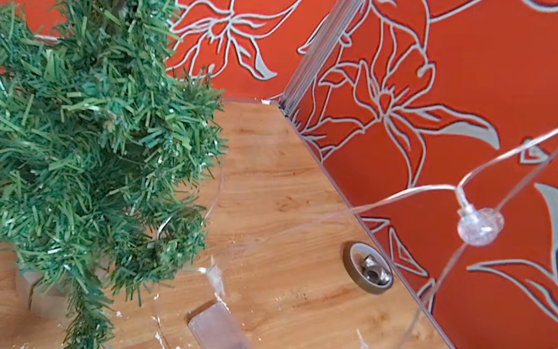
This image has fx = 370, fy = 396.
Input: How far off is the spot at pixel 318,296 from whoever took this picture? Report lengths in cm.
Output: 58.1
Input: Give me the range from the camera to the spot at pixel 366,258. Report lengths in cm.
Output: 68.5
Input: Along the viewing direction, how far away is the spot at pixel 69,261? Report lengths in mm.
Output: 218
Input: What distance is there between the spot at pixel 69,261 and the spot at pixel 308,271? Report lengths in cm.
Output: 43.9
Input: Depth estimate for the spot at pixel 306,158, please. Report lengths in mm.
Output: 837
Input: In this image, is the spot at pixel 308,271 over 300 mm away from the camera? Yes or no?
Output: Yes
